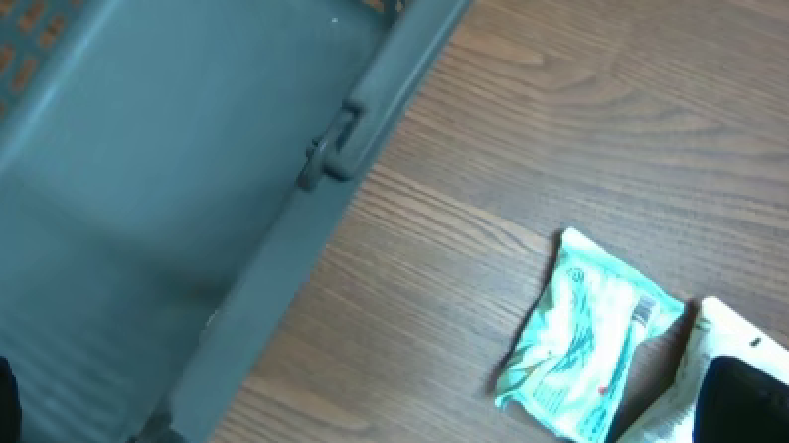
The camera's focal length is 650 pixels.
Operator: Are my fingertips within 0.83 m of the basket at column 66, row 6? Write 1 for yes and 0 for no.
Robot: 1
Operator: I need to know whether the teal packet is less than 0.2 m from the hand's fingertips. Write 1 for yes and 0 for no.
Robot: 0
